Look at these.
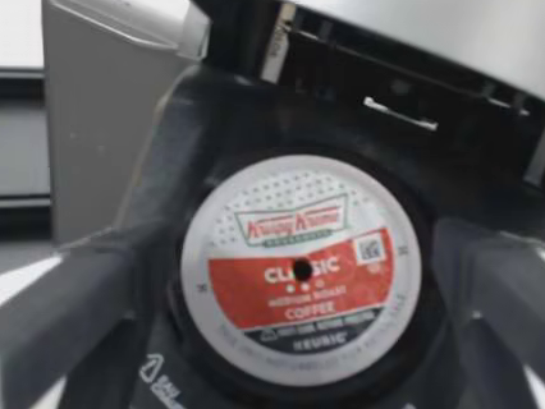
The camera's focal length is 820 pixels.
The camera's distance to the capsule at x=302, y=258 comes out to 16 cm.
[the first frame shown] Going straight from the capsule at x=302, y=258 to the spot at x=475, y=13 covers 6 cm.
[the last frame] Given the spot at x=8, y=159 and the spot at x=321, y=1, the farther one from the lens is the spot at x=8, y=159.
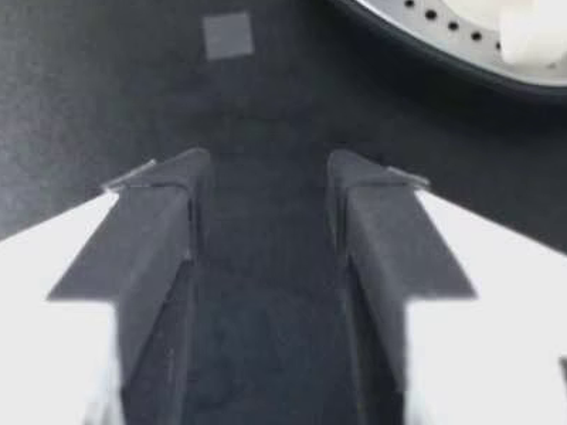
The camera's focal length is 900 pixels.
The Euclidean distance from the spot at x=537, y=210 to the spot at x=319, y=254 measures 8 cm.
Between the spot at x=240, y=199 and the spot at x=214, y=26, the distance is 7 cm.
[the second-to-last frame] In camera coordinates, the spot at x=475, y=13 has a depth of 14 cm.
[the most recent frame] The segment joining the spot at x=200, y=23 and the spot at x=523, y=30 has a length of 14 cm.
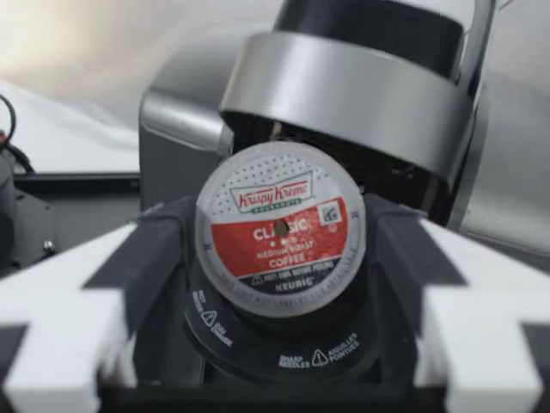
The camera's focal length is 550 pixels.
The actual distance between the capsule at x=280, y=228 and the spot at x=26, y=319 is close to 6 cm.
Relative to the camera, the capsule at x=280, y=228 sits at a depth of 12 cm.
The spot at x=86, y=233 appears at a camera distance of 62 cm.
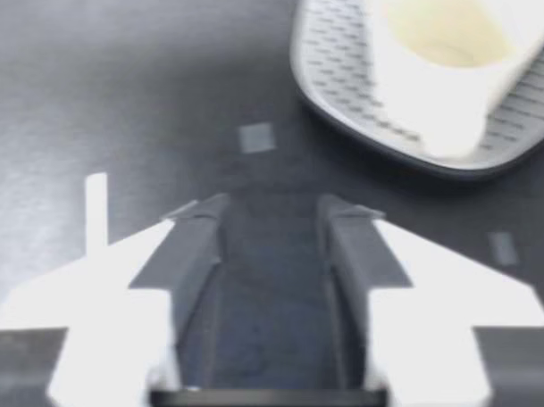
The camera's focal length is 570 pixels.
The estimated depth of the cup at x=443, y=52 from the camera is 34 cm.
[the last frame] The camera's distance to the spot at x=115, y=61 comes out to 40 cm.
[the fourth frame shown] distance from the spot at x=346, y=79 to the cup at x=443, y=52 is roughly 6 cm
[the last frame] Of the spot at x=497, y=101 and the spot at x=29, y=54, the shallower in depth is the spot at x=497, y=101.
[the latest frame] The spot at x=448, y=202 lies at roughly 34 cm from the camera.
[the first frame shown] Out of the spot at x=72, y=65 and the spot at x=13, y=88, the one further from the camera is the spot at x=13, y=88.
